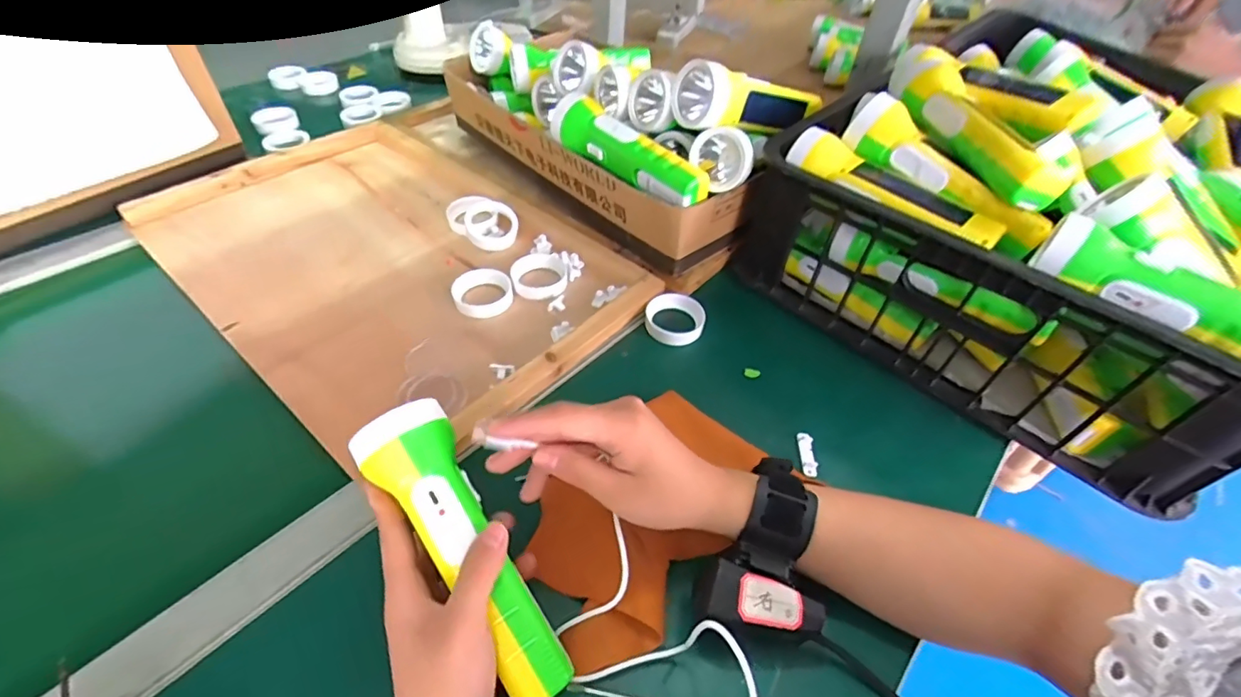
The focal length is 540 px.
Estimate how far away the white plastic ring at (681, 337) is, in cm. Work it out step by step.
Endpoints: (644, 318), (706, 318)
Real span ~ 5.7 cm
Span in the image = 706 - 644 = 62 px
Distance from the camera = focal length * real span / span in the image = 540 * 5.7 / 62 = 49.6 cm
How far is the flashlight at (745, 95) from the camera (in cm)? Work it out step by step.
Endpoints: (673, 91), (819, 108)
Real span ~ 13.5 cm
Span in the image = sqrt((819 - 673)**2 + (108 - 91)**2) = 147 px
Distance from the camera = focal length * real span / span in the image = 540 * 13.5 / 147 = 49.6 cm
